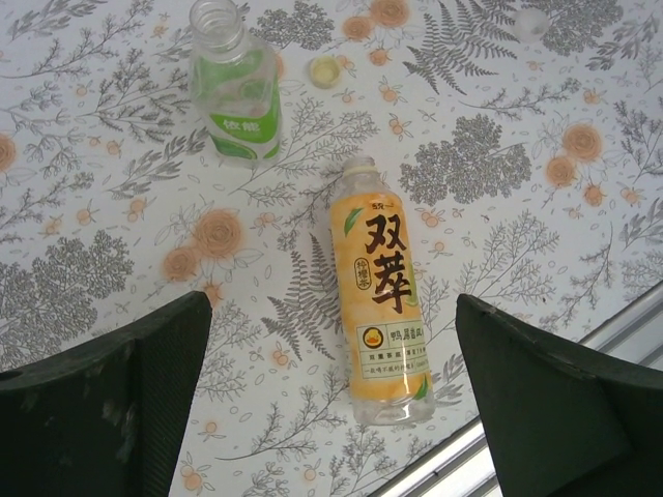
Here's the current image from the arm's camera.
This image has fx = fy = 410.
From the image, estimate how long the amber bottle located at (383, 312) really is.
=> 20.8 cm
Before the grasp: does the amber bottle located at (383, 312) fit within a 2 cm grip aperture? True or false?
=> false
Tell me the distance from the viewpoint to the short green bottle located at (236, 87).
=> 26.7 cm
